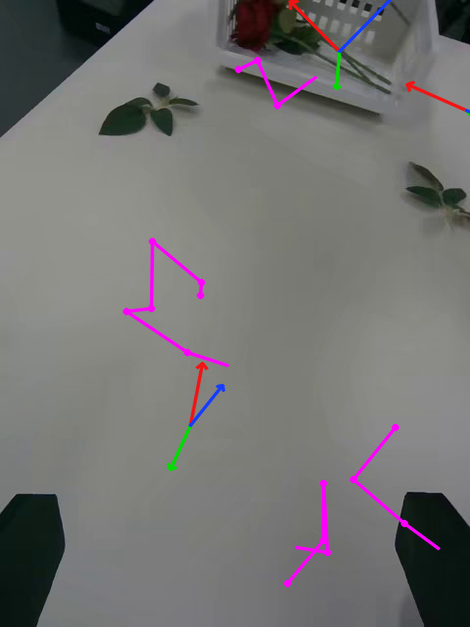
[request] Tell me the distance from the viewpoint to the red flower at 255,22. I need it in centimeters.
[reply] The red flower at 255,22 sits about 66.5 cm away.
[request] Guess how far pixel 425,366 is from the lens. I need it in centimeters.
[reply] The camera is 42.2 cm from pixel 425,366.
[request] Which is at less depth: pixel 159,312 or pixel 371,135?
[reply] Pixel 159,312 is in front.
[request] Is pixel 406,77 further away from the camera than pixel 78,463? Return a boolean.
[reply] True
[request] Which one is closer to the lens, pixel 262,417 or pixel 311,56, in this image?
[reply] Pixel 262,417 is closer to the camera.
